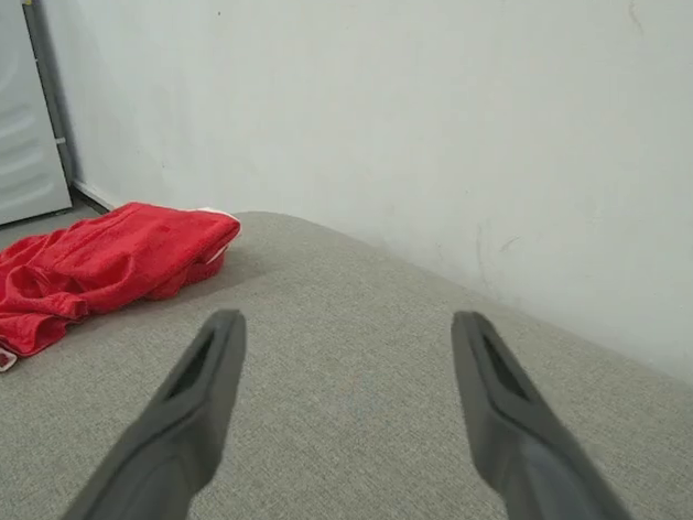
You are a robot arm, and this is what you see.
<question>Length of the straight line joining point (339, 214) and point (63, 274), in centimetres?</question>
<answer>Estimated: 43.1 cm.</answer>
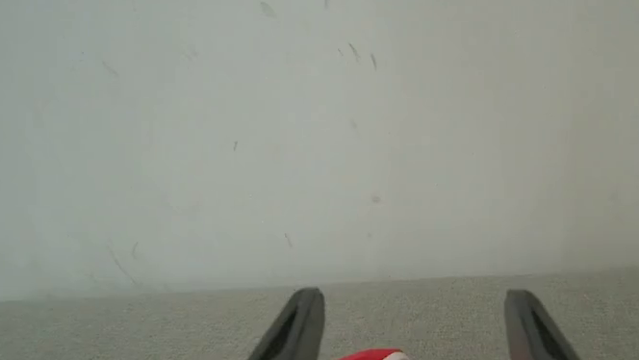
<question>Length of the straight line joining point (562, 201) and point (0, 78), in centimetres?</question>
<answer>Estimated: 67.0 cm.</answer>
